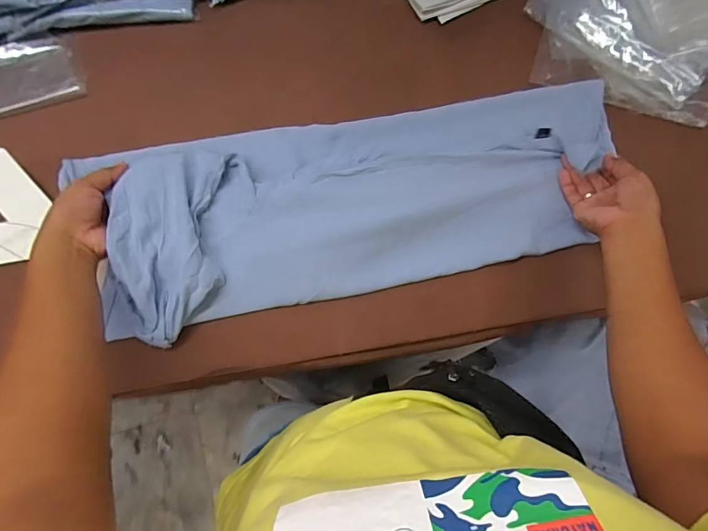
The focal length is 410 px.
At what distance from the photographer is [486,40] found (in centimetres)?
52.1

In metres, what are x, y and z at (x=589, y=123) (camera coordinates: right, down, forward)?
(0.282, -0.170, 0.490)

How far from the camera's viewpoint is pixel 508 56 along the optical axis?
0.520m

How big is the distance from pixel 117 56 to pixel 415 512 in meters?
0.571

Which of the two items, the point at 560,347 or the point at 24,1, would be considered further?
the point at 560,347

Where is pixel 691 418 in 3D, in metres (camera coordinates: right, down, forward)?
(0.257, 0.116, 0.312)

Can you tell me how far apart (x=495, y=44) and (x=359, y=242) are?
316 mm

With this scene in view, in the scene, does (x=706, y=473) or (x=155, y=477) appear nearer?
(x=706, y=473)

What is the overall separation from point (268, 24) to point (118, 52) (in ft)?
0.600

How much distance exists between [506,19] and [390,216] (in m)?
0.307

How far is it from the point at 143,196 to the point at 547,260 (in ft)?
1.482

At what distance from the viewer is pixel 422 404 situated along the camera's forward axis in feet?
1.177

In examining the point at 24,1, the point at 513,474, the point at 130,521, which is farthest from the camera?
the point at 130,521

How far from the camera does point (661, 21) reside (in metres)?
0.509

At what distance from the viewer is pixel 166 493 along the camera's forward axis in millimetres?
1221

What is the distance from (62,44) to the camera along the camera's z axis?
48.6 cm

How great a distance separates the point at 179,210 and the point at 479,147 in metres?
0.343

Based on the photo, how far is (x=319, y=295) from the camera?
0.456 meters

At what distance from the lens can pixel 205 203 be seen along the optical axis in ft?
1.428

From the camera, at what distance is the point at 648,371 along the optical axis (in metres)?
0.342

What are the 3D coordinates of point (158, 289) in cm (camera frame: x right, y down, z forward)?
(-20.0, 2.4, 41.9)

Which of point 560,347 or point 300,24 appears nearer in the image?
point 300,24

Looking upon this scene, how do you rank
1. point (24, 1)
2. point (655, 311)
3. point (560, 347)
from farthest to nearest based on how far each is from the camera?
point (560, 347)
point (24, 1)
point (655, 311)
